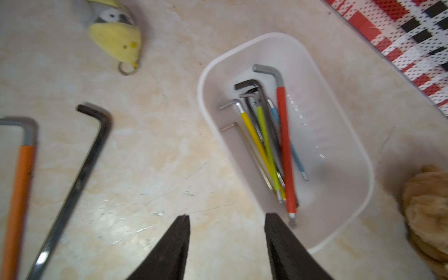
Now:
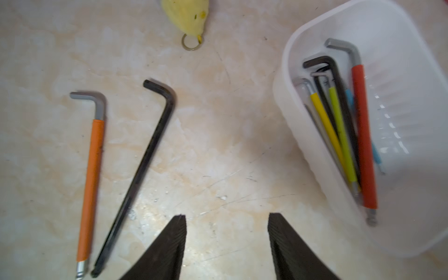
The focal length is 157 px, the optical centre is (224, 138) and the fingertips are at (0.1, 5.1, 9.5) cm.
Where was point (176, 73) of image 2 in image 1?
[112, 96]
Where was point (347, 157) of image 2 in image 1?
[272, 168]
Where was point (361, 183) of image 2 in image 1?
[286, 191]
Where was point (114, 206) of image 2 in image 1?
[43, 232]
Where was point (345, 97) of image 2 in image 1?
[271, 114]
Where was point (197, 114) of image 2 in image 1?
[134, 135]
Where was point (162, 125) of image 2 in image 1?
[97, 147]
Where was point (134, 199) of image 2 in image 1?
[66, 223]
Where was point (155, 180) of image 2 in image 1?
[90, 202]
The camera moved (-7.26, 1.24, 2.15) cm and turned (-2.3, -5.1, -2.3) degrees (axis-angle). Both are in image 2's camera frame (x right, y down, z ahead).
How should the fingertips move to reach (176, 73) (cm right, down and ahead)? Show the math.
Match in image 1: (112, 96)
Lens distortion: small
With the camera's turn undone = (112, 96) rotated by (2.3, 5.1, 2.3) degrees = (133, 88)
Disparity in x = 133 − 176 = -43 px
Pixels from centre = 133 − 224 = -91 px
Depth = (focal length × move right − pixels from centre × move ahead) ÷ disparity = (157 × (-7.26) − (-91) × 2.15) ÷ (-43) = (-1139.82 − (-195.65)) ÷ (-43) = -944.17 ÷ (-43) = 22.0 cm
Right of the camera ≈ -6.7 cm
Down from the camera ≈ -8.5 cm
Offset = (right, down, depth) − fingertips = (-6.7, -8.5, 22.0) − (0.1, 5.1, 9.5) = (-6.8, -13.6, 12.5) cm
Would closing now pinch that exact spot? no
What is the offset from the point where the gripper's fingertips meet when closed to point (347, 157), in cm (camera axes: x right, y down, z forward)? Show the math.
Match in image 1: (272, 168)
Lens distortion: small
With the camera's turn undone = (272, 168) rotated by (2.3, 5.1, 2.3) degrees = (286, 165)
Disparity in x = 286 − 347 = -61 px
Pixels from centre = 286 − 224 = 62 px
Depth = (focal length × move right − pixels from centre × move ahead) ÷ disparity = (157 × (-7.26) − 62 × 2.15) ÷ (-61) = (-1139.82 − 133.3) ÷ (-61) = -1273.12 ÷ (-61) = 20.9 cm
Right of the camera ≈ 16.5 cm
Down from the camera ≈ 2.3 cm
Offset = (right, down, depth) − fingertips = (16.5, 2.3, 20.9) − (0.1, 5.1, 9.5) = (16.4, -2.8, 11.4) cm
Would closing now pinch that exact spot? no
